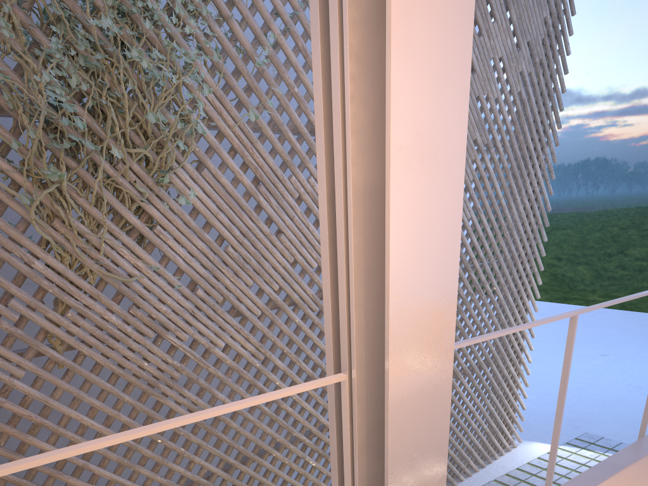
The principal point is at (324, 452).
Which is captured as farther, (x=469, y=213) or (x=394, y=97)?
(x=469, y=213)

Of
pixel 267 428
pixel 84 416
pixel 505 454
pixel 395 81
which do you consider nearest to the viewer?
pixel 395 81

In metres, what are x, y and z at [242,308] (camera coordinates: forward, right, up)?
(2.41, -0.38, 0.67)

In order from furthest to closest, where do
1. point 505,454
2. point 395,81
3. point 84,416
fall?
point 505,454, point 84,416, point 395,81

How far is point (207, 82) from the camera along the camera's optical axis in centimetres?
202

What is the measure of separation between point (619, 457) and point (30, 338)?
2013mm

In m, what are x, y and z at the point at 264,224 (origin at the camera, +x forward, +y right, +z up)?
(2.37, -0.27, 1.03)

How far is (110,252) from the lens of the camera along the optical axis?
6.39 feet

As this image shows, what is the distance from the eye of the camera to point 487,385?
4213 millimetres

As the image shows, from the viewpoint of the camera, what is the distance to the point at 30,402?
1.96m

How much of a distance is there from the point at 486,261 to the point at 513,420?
1.57 meters

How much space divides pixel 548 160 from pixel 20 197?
3735mm

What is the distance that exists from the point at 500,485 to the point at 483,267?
1.72 meters

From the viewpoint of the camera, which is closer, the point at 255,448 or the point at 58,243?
the point at 58,243

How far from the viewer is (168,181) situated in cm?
200

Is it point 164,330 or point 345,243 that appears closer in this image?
point 345,243

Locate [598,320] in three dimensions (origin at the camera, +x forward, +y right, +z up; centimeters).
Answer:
(974, 513, 247)

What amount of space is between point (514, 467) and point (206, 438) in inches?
119

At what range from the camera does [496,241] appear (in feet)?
12.6

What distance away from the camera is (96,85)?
175 centimetres

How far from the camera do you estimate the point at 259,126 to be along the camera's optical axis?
2.24 m

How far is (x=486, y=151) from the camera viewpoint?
3462 millimetres

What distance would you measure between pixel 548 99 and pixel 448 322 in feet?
12.7
